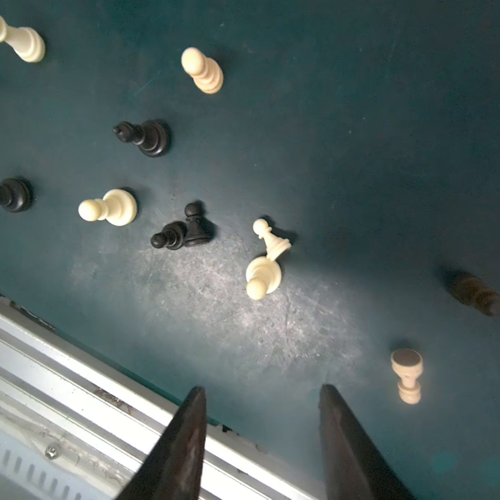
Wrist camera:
side offset from the fingertips to the white pawn located at (114, 209):
Left: 8.5 centimetres.
planar end effector move to the dark brown pawn located at (470, 288):
Right: 11.3 centimetres; up: 0.3 centimetres.
Image-frame vertical shift to point the gripper at the white pawn located at (114, 209):
Up.
range to the dark brown pawn located at (470, 288):
14.8 centimetres.
forward gap from the jaw tips along the gripper's axis to the white pawn located at (114, 209):
9.8 centimetres.
